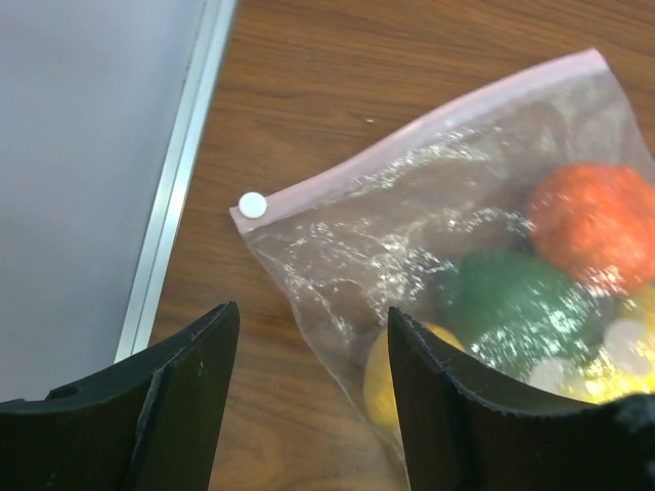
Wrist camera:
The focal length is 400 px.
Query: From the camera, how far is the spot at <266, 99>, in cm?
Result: Somewhere near 25.6 centimetres.
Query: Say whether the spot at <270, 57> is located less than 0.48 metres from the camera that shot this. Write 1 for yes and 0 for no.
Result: 1
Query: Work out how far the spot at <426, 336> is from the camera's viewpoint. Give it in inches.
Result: The spot at <426, 336> sits about 4.4 inches away.
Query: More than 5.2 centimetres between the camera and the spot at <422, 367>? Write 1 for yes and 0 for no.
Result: 1
